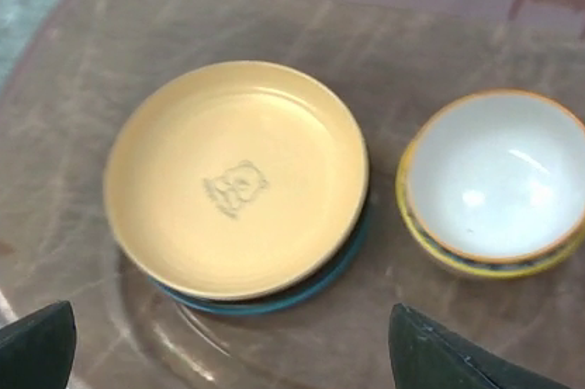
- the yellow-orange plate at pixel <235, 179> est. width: 19.6 cm
